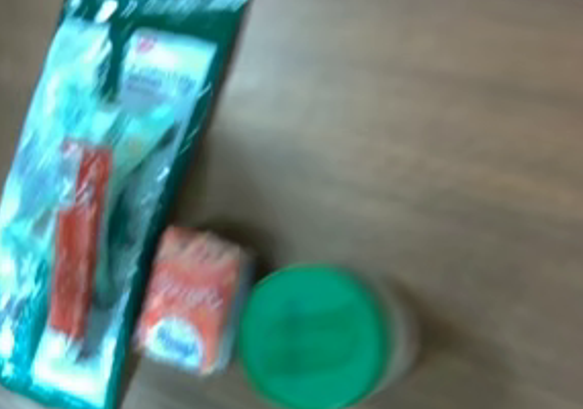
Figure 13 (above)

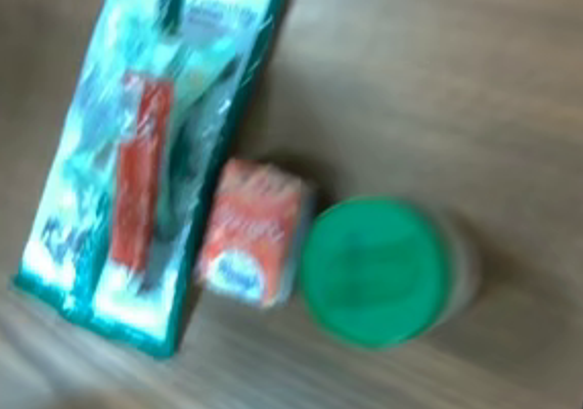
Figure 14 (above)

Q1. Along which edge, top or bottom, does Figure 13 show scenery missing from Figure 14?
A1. top

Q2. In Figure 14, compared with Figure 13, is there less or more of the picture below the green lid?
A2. more

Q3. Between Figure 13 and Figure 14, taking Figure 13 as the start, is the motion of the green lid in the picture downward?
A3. no

